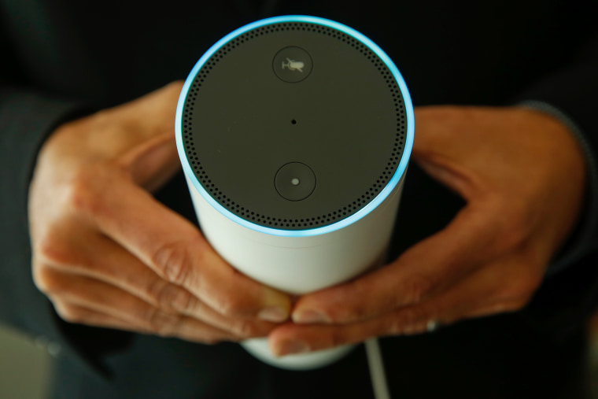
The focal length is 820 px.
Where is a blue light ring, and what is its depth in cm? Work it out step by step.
Location: (345, 220)
Opposite edges: (177, 109), (411, 140)
Size in pixels = √((411 − 177)² + (140 − 109)²) = 236 px
Real size ≈ 8.9 cm
Distance = focal length × real size ÷ size in pixels = 820 × 8.9 ÷ 236 = 30.9 cm
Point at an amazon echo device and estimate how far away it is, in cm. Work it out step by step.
Location: (297, 155)
Opposite edges: (289, 16), (306, 367)
Size in pixels = √((306 − 289)² + (367 − 16)²) = 351 px
Real size ≈ 13.5 cm
Distance = focal length × real size ÷ size in pixels = 820 × 13.5 ÷ 351 = 31.5 cm
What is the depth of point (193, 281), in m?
0.368
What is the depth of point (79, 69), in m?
0.459
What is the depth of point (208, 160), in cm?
31.0
